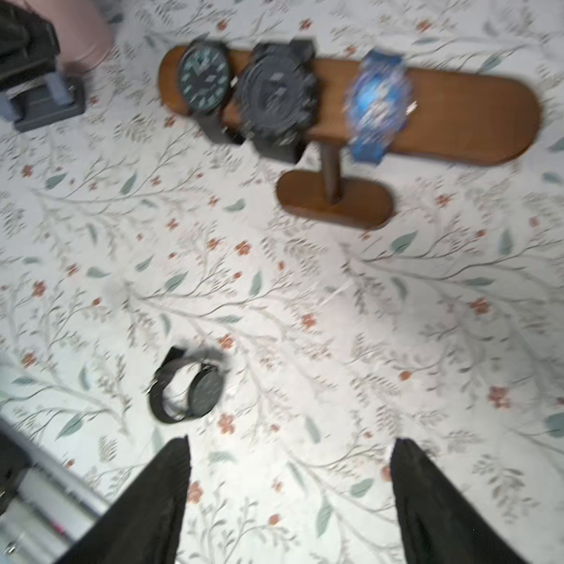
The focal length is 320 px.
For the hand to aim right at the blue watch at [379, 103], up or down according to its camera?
Up
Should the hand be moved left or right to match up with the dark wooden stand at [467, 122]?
Right
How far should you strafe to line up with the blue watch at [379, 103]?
1.9 inches to the right
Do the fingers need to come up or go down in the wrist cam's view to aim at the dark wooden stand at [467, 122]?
Up
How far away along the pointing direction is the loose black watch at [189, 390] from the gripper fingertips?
5.8 inches
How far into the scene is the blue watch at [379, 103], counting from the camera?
7.2 inches
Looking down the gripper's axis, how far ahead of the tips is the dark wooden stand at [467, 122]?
5.6 inches
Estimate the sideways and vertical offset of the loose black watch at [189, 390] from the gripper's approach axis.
3.8 inches to the left and 4.9 inches down
